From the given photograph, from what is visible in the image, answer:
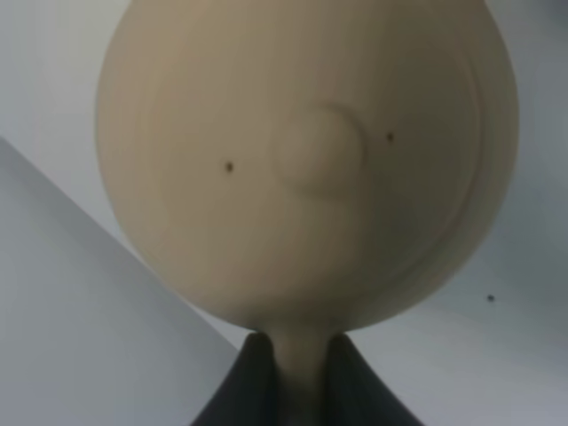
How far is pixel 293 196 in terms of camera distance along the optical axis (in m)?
0.098

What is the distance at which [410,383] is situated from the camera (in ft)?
0.847

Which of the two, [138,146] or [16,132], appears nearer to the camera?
[138,146]

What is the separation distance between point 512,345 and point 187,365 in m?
0.212

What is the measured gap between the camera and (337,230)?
0.327ft

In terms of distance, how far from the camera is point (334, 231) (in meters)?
0.100

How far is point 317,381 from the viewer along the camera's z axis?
4.13 inches

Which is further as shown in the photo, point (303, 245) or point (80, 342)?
point (80, 342)

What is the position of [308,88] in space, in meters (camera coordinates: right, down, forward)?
(0.003, -0.022, 0.094)

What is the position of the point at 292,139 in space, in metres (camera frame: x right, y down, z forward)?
(0.001, -0.014, 0.095)

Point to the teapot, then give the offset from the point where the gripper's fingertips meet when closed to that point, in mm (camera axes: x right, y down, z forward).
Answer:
(307, 159), offset (0, -40, -28)

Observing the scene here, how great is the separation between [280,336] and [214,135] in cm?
4.2

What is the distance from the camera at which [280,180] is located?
0.097 m

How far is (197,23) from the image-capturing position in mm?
97

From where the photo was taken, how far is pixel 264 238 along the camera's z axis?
0.101 metres

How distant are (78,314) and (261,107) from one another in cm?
28.9
